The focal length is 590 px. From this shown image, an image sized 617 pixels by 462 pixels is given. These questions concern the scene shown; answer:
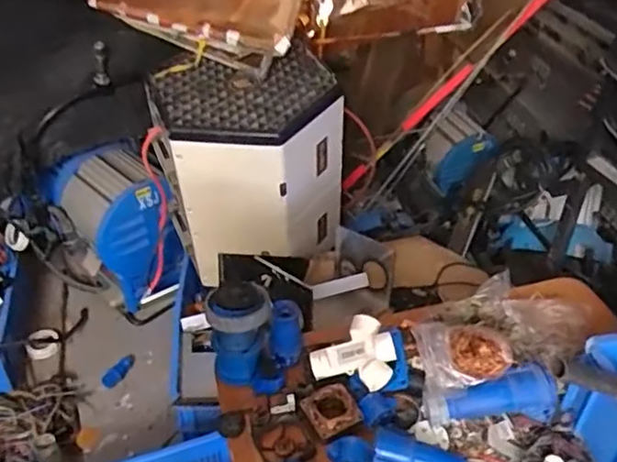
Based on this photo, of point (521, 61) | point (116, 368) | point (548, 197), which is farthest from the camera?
point (521, 61)

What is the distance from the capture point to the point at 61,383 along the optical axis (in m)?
1.864

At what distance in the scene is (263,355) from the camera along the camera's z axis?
1036 millimetres

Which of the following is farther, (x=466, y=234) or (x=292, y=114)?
(x=466, y=234)

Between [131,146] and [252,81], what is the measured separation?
0.561 meters

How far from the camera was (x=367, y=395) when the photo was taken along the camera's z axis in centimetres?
99.8

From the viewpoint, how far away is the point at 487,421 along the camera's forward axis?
3.276 feet

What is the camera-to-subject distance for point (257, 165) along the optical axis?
4.735ft

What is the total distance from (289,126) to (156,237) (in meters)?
0.719

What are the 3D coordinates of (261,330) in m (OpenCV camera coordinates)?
(-0.080, 0.169, 1.001)

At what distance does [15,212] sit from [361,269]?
3.424 ft

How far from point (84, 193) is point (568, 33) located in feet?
5.873

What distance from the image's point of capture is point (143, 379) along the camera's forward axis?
1951mm

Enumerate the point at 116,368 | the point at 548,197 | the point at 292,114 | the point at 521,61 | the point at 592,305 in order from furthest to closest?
1. the point at 521,61
2. the point at 116,368
3. the point at 548,197
4. the point at 292,114
5. the point at 592,305

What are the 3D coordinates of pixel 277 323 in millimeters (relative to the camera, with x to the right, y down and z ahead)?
(-53, 159, 1021)

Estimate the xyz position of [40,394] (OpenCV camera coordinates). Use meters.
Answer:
(-0.822, 0.504, 1.816)

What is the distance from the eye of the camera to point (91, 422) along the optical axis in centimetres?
182.4

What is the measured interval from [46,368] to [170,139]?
1049 mm

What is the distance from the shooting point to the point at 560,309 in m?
1.163

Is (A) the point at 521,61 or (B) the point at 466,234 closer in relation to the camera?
(B) the point at 466,234

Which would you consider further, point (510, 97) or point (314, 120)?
point (510, 97)

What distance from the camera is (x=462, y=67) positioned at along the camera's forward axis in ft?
5.868

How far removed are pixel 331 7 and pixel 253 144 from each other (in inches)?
25.20
